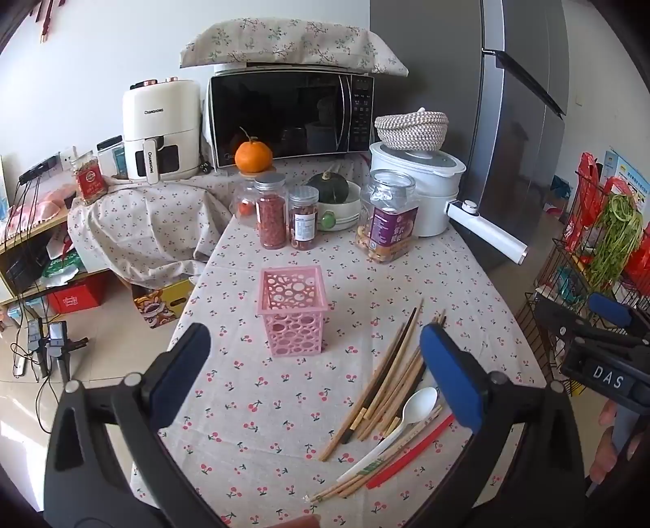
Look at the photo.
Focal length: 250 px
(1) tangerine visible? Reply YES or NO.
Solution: YES.
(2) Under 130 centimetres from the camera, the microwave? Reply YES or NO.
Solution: YES.
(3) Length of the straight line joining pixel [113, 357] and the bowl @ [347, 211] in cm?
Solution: 83.4 centimetres.
